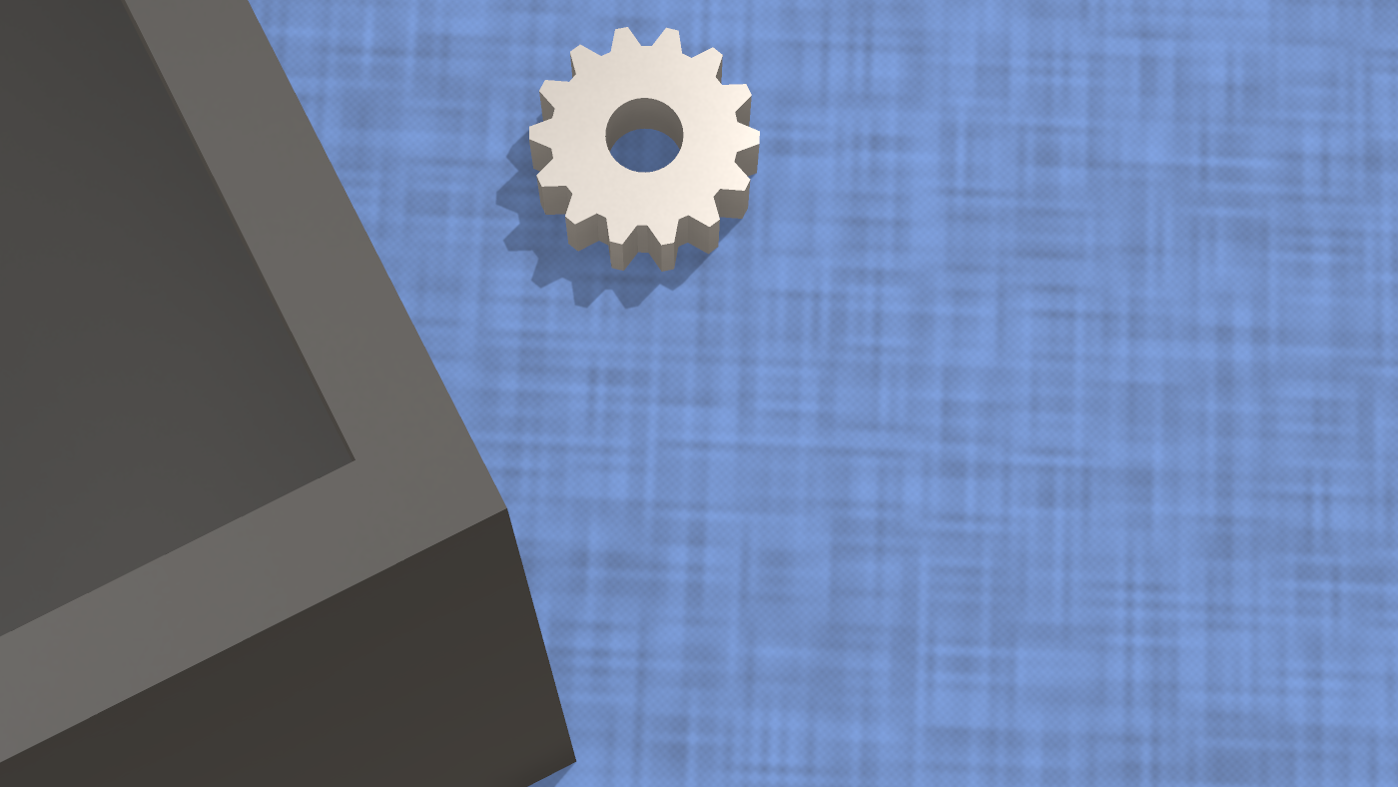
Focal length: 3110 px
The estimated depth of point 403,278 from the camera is 529 mm.
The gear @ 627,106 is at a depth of 522 mm.
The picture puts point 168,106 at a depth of 533 mm.
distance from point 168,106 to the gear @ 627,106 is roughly 80 mm
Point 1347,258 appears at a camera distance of 532 mm.
